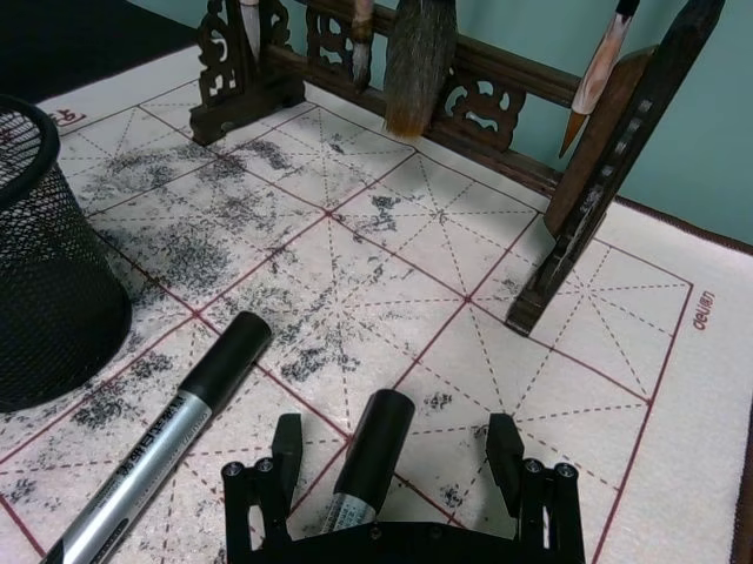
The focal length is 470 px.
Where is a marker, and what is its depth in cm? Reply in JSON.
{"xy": [98, 529], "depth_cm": 15.1}
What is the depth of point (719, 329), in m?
0.243
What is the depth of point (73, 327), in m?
0.185
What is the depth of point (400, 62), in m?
0.209
